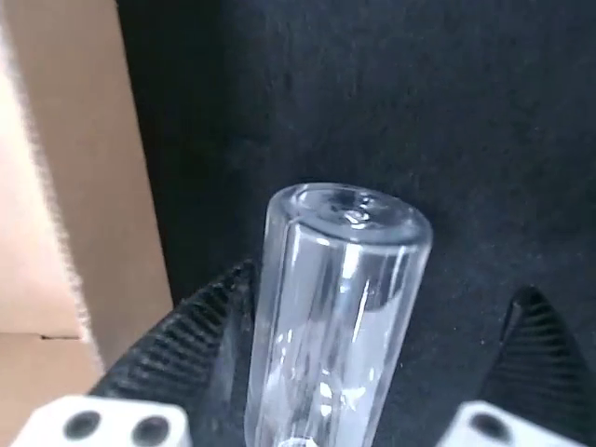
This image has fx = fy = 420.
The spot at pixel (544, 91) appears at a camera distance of 11.1 cm.
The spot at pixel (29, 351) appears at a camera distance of 15.5 cm.
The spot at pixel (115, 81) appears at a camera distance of 10.7 cm.
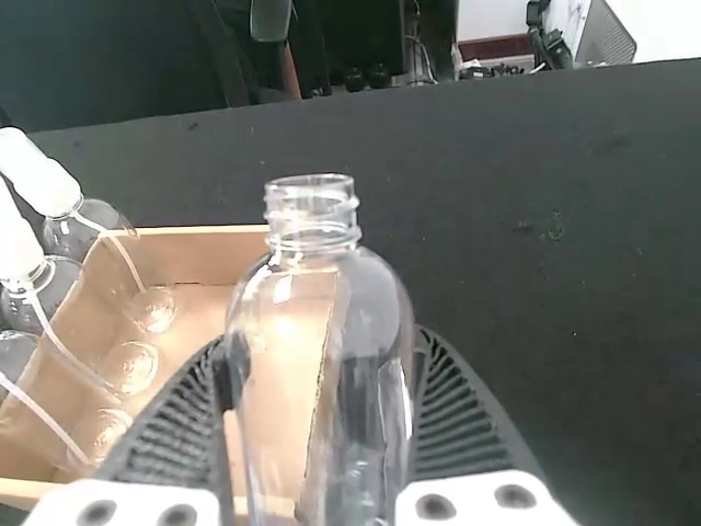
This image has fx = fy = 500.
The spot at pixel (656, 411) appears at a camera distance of 23.2 cm.
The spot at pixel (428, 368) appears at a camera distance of 10.9 cm.
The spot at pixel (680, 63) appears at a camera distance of 37.0 cm.
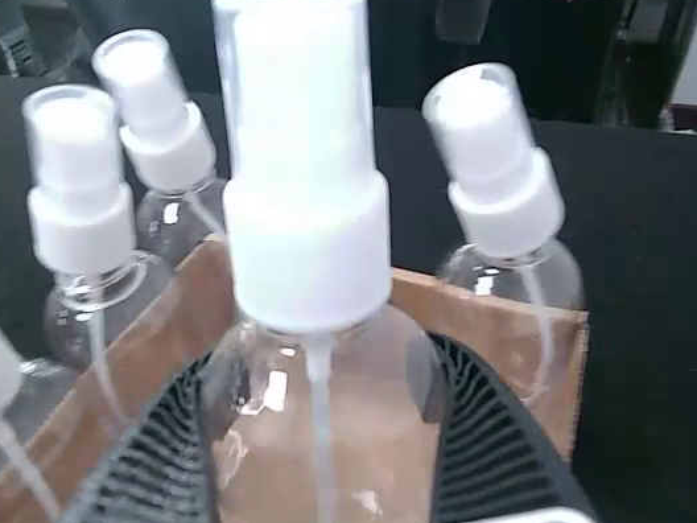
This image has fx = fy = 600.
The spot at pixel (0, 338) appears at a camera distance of 13.8 cm.
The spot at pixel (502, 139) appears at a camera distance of 13.3 cm.
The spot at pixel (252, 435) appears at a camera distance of 10.6 cm.
